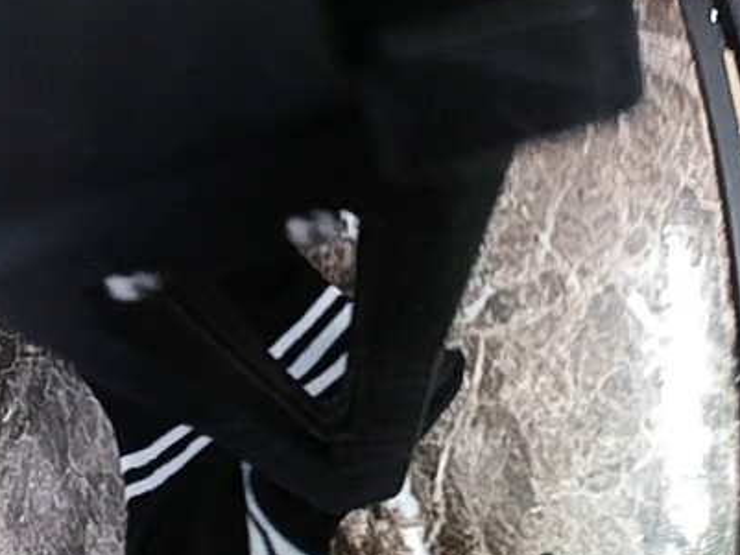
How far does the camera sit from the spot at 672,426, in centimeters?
The depth of the spot at 672,426 is 14.2 cm.

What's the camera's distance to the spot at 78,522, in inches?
Relative to the camera, the spot at 78,522 sits at a depth of 6.5 in.

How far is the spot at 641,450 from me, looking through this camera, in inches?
The range from the camera to the spot at 641,450 is 5.6 in.

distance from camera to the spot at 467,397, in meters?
From the viewpoint of this photo, the spot at 467,397 is 0.156 m away.

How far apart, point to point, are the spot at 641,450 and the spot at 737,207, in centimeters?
The spot at 737,207 lies at a distance from the spot at 641,450 of about 7.4 cm.

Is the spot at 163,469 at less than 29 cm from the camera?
Yes.

